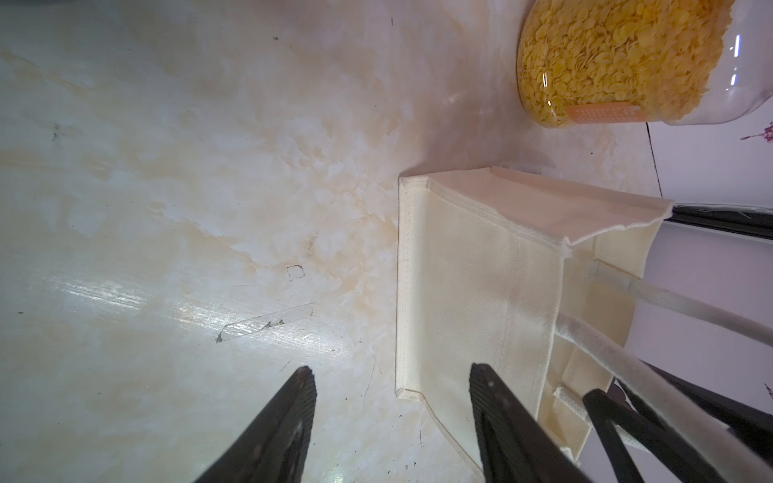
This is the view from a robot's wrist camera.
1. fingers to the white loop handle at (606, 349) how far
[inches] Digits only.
3.8
